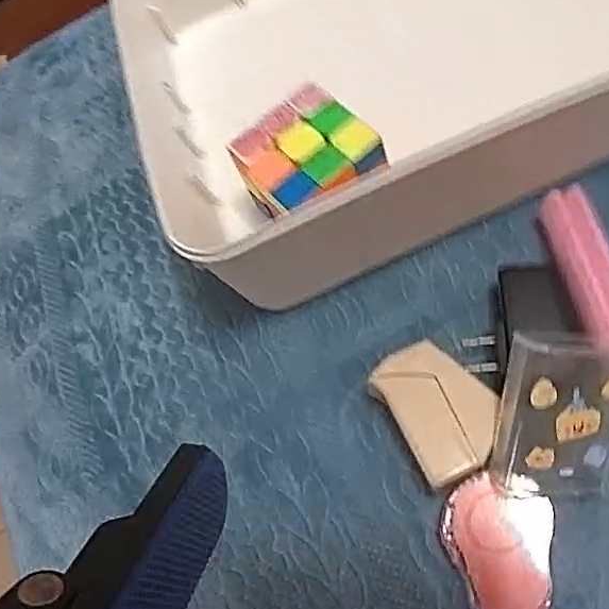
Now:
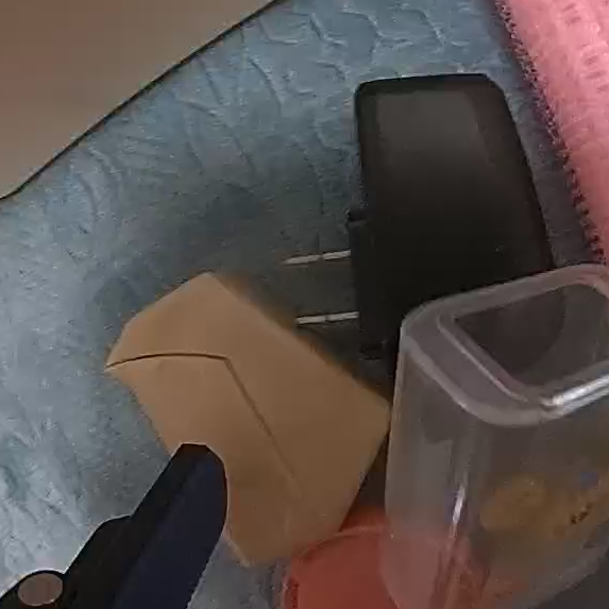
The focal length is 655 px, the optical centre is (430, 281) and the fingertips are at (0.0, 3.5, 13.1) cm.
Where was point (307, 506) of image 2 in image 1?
[470, 454]
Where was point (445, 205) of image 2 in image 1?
[535, 316]
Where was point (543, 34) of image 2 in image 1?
[565, 253]
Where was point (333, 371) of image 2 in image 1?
[487, 390]
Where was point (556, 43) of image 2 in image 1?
[569, 257]
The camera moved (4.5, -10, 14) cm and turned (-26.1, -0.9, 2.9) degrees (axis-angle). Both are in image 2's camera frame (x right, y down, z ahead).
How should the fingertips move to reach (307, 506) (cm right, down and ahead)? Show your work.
Match in image 1: (470, 454)
Lens distortion: large, but it mostly cancels out here
Without the rotation = (470, 454) rotated by (26.1, 0.9, -2.9) degrees = (481, 148)
Disparity in y = 148 - 506 = -358 px
Pixels from centre = 148 - 281 = -133 px
Depth = (focal length · move down - pixels from centre · move ahead) / disparity = (655 · (-10) - (-133) · 14) / (-358) = (-6550 - (-1862)) / (-358) = -4688 / (-358) = 13.1 cm
Right of the camera ≈ -2.6 cm
Down from the camera ≈ 4.7 cm
Offset = (right, down, depth) - fingertips = (-2.6, 4.7, 13.1) - (0.0, 3.5, 13.1) = (-2.6, 1.2, 0.0) cm
Between the fingers? maybe
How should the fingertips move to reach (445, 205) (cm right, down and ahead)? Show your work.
Match in image 1: (535, 316)
Lens distortion: small
Without the rotation = (535, 316) rotated by (26.1, 0.9, -2.9) degrees = (549, -4)
Disparity in y = -4 - 205 = -209 px
Pixels from centre = -4 - 281 = -285 px
Depth = (focal length · move down - pixels from centre · move ahead) / disparity = (655 · (-10) - (-285) · 14) / (-209) = (-6550 - (-3990)) / (-209) = -2560 / (-209) = 12.2 cm
Right of the camera = (x - centre x) · depth / focal length = (445 - 430) · 12.2 / 655 = 0.3 cm
Down from the camera = (y - centre y) · depth / focal length = (205 - 281) · 12.2 / 655 = -1.4 cm
Offset = (right, down, depth) - fingertips = (0.3, -1.4, 12.2) - (0.0, 3.5, 13.1) = (0.3, -4.9, -0.9) cm
Between the fingers? no
